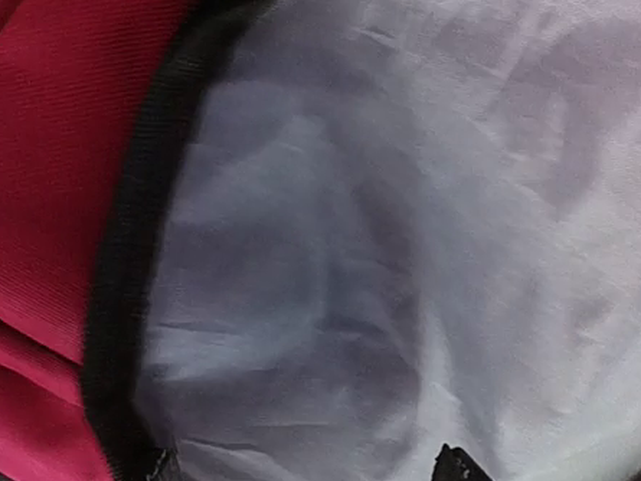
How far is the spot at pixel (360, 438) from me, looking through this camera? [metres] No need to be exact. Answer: 0.16
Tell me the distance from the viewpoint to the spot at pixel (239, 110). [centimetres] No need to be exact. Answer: 12
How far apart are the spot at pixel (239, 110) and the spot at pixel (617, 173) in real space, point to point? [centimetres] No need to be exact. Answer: 12
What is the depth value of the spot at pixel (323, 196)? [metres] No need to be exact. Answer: 0.13
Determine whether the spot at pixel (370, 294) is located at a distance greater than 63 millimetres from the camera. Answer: Yes
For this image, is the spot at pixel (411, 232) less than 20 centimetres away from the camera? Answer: Yes
